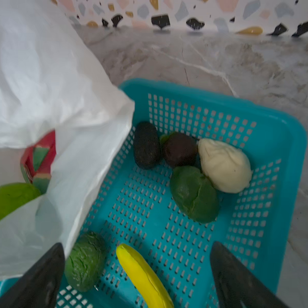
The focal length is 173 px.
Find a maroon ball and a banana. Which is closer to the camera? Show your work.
Maroon ball: pixel (179, 152), depth ≈ 27.8 cm
Banana: pixel (142, 274), depth ≈ 23.6 cm
Compare the depths: 23.6 < 27.8
Answer: banana
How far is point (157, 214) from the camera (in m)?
0.292
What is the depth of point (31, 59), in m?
0.103
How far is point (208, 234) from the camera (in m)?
0.263
